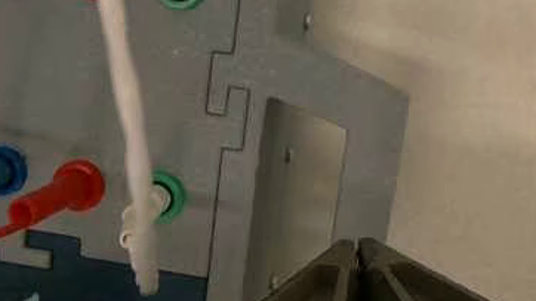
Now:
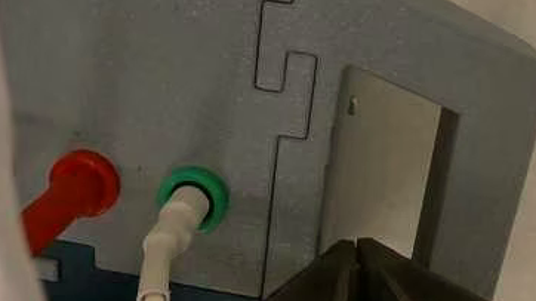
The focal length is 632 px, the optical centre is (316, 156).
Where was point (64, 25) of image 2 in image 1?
[73, 69]
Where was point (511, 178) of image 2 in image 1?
[387, 177]
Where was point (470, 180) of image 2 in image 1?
[358, 179]
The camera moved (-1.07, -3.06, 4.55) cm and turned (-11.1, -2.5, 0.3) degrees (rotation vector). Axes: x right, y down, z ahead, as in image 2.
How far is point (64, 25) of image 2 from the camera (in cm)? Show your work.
Match in image 1: (73, 69)
Lens distortion: small
With the camera's turn undone = (73, 69) rotated by (11.1, 2.5, -0.3) degrees = (93, -57)
Disparity in y = -57 - 25 = -82 px
Pixels from centre = -57 - 156 = -213 px
Depth = (focal length * move down - pixels from centre * move ahead) / disparity = (632 * (-3.06) - (-213) * 4.55) / (-82) = (-1933.92 - (-969.15)) / (-82) = -964.77 / (-82) = 11.8 cm
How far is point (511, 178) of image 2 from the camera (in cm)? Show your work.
Match in image 1: (387, 177)
Lens distortion: small
With the camera's turn undone = (387, 177) rotated by (11.1, 2.5, -0.3) degrees = (416, 53)
Disparity in y = 53 - 178 = -125 px
Pixels from centre = 53 - 156 = -103 px
Depth = (focal length * move down - pixels from centre * move ahead) / disparity = (632 * (-3.06) - (-103) * 4.55) / (-125) = (-1933.92 - (-468.65)) / (-125) = -1465.27 / (-125) = 11.7 cm
